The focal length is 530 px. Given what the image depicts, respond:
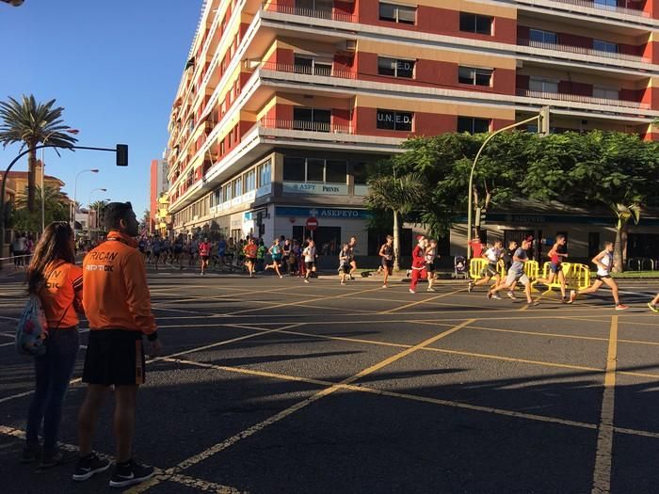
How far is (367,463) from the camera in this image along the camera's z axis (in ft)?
12.2

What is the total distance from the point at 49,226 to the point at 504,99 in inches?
1268

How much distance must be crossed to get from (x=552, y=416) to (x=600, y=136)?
2829 cm

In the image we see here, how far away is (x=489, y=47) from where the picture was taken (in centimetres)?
3177

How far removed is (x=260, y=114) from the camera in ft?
108

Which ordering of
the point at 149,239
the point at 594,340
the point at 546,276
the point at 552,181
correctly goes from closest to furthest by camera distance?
the point at 594,340
the point at 546,276
the point at 552,181
the point at 149,239

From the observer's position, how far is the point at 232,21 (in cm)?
3538

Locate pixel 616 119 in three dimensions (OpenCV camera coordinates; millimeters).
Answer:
(18978, -8414, 34969)

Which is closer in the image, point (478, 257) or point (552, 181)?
point (478, 257)

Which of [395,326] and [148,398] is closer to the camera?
[148,398]

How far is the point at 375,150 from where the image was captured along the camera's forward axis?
2970 cm

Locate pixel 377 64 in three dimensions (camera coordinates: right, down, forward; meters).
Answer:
(2.76, -10.38, 30.02)

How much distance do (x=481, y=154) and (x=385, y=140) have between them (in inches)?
213

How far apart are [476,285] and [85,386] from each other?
14.1m

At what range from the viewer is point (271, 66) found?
1161 inches

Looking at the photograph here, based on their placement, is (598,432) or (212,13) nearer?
(598,432)

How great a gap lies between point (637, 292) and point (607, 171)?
11.0 meters

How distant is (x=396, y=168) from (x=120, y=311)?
80.1 feet

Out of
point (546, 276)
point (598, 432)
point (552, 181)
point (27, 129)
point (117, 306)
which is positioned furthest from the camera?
point (27, 129)

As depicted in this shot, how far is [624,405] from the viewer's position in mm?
5125

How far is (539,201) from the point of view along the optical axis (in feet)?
109

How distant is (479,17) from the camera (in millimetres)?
31859

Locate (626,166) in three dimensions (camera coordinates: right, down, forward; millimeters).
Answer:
(15666, -4270, 27859)
